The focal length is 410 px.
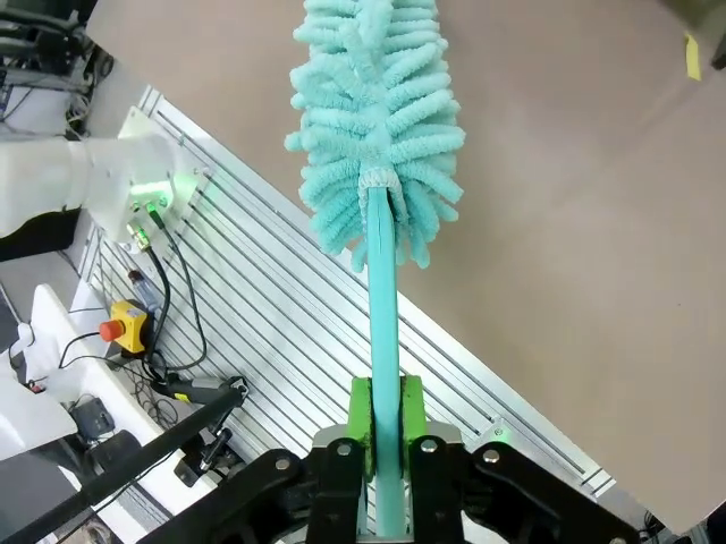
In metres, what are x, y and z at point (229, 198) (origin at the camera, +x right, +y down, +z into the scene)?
(-0.197, -0.138, 0.644)

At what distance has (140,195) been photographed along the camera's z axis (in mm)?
629

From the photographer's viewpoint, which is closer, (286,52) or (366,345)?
(286,52)

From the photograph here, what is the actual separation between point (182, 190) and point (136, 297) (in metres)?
0.240

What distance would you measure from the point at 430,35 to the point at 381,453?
0.476ft

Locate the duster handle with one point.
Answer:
(385, 307)

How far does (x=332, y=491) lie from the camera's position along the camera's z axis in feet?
0.279

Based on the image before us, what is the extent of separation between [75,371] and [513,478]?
867 mm

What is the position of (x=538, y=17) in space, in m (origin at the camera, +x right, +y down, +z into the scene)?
(0.167, -0.238, 0.290)

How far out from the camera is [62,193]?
0.474 metres

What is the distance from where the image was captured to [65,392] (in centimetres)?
69.3

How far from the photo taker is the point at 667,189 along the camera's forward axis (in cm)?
27.7

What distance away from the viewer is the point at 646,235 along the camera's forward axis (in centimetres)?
29.4

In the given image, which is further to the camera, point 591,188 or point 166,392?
point 166,392

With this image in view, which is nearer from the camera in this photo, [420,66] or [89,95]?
[420,66]

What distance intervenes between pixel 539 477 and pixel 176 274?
722mm

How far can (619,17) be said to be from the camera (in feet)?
0.837

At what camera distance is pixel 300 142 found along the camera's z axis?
140 millimetres
